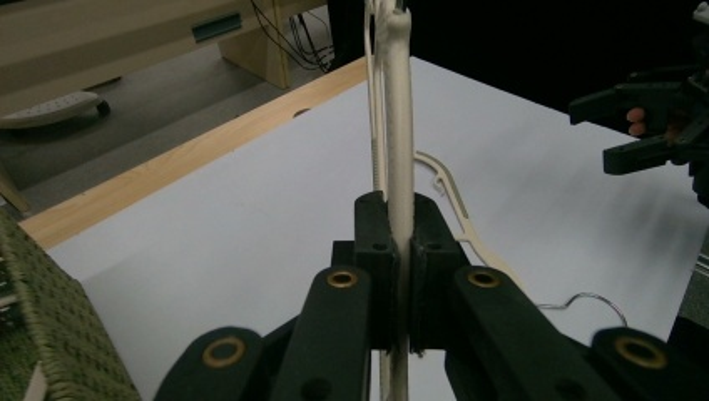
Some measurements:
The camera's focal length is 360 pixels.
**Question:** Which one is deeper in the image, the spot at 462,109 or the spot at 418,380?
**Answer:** the spot at 462,109

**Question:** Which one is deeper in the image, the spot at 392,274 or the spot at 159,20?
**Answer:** the spot at 159,20

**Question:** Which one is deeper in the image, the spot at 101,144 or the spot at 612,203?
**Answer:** the spot at 101,144

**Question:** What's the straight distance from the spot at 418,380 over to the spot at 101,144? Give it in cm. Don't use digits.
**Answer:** one hundred sixty-nine centimetres

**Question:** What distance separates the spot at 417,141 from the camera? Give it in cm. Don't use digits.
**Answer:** fifty centimetres

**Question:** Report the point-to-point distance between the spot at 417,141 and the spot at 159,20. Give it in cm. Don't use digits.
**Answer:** one hundred twenty-two centimetres

